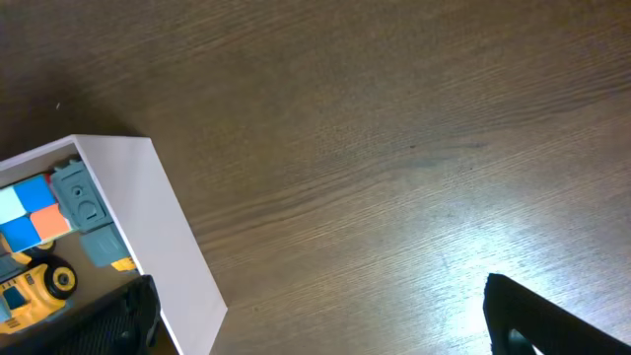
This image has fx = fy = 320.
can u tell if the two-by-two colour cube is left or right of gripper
Left
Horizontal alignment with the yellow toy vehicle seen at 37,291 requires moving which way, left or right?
Left
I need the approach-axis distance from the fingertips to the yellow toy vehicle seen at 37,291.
5.3 inches
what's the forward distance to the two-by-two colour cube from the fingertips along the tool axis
5.6 inches
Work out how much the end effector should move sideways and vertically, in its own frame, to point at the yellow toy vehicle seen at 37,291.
Left 9.4 inches, down 5.2 inches
